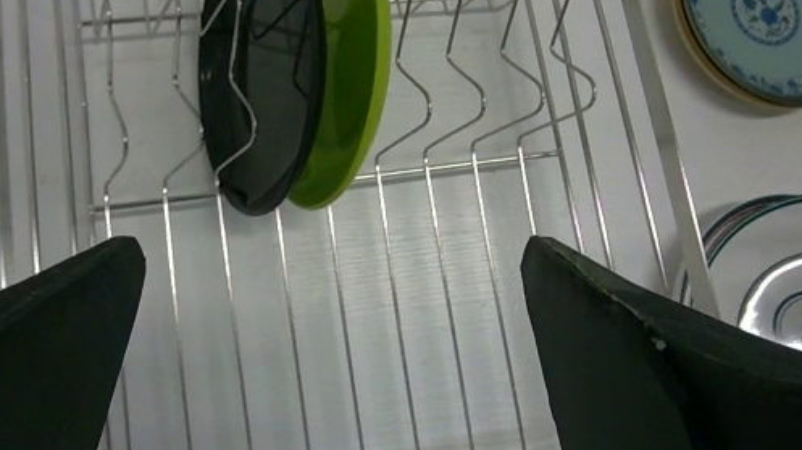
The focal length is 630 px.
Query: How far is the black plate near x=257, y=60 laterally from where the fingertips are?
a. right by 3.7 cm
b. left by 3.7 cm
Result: b. left by 3.7 cm
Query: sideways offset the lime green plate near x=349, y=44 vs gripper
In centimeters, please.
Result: right by 0.5 cm
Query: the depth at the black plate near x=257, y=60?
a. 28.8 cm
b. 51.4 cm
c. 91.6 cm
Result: a. 28.8 cm
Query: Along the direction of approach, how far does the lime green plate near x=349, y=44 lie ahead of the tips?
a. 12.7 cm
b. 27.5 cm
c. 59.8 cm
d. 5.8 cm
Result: a. 12.7 cm
